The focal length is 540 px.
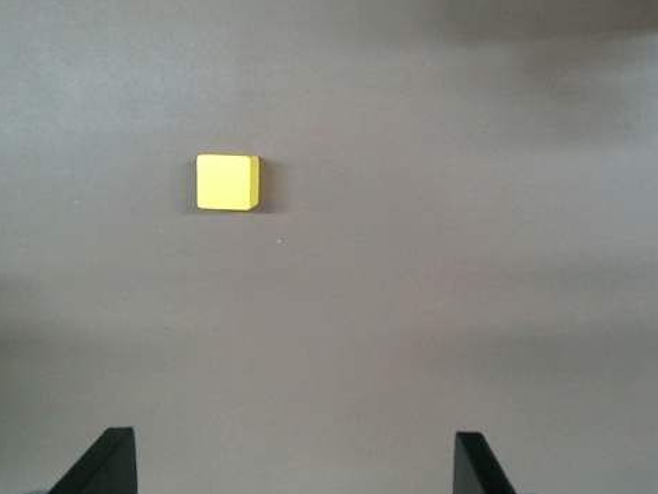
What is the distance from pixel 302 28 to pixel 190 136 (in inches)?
5.99

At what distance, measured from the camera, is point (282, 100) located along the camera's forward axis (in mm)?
532

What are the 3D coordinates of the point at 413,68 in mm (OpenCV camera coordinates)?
(81, -172, 521)

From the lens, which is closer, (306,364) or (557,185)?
(557,185)

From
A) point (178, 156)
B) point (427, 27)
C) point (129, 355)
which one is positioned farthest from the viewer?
point (129, 355)

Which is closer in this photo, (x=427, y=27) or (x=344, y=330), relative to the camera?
(x=427, y=27)

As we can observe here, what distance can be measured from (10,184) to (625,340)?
2.153 ft

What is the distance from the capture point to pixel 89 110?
543 millimetres

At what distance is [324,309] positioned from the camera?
1.860 ft

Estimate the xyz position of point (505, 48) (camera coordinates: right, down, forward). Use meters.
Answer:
(0.169, -0.189, 0.513)

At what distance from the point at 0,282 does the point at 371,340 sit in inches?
15.71

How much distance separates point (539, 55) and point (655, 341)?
0.316 metres

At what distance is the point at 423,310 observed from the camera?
0.562m

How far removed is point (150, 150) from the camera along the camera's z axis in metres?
0.547

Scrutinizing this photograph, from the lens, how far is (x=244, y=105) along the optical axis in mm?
535

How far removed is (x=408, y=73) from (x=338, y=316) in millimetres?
253

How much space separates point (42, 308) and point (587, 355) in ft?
1.900

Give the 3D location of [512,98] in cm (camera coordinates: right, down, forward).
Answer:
(17.8, -14.3, 52.1)

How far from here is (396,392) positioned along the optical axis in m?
0.579

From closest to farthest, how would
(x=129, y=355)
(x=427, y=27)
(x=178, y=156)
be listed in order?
(x=427, y=27) → (x=178, y=156) → (x=129, y=355)

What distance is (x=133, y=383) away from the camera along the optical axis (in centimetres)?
59.2

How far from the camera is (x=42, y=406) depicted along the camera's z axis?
603mm
